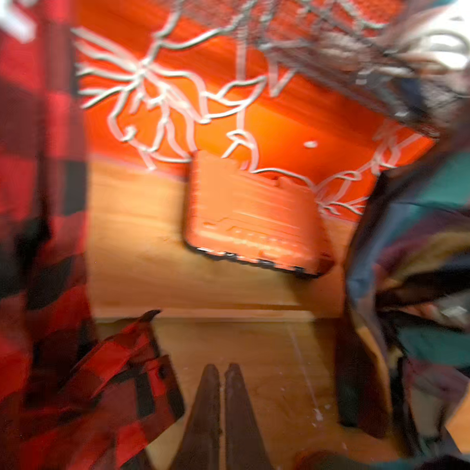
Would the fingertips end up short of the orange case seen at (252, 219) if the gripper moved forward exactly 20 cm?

Yes.

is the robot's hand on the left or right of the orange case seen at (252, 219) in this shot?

Left.

